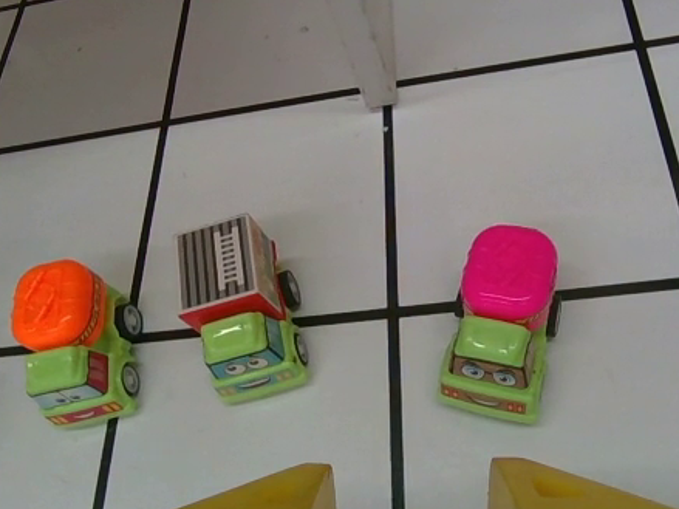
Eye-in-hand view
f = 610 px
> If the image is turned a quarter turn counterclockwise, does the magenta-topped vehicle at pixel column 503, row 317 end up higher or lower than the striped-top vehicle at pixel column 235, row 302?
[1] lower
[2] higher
2
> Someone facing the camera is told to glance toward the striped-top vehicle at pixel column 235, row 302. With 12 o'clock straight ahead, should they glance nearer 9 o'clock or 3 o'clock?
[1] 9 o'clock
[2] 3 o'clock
2
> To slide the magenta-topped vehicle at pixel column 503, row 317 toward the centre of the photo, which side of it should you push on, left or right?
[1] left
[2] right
2
